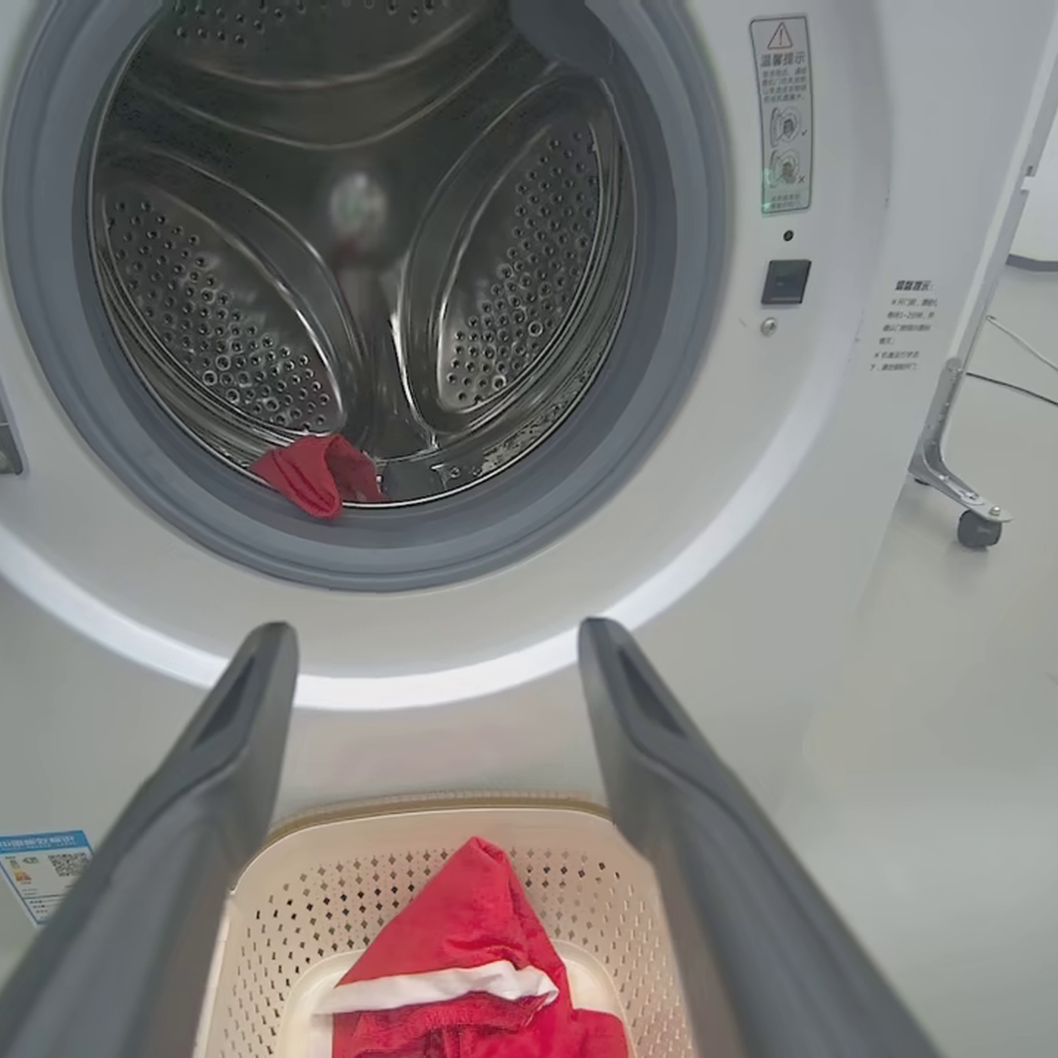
Query: Someone wants to drag the cloth at (318,468) to the blue sticker. Do they drag it right or left in the picture?
Result: left
Query: Keeping the basket at (331,879) where it is, which way must the blue sticker be moved to reach it, right or left?
Result: right
Query: In the image, is the cloth at (318,468) down or up with respect to the basket at (331,879)?
Result: up
Query: Is the cloth at (318,468) more than 0.1 m in width? Answer yes or no.
Result: no
Query: With the blue sticker as the fixed target, is the cloth at (318,468) moved down or up in the image?
Result: down
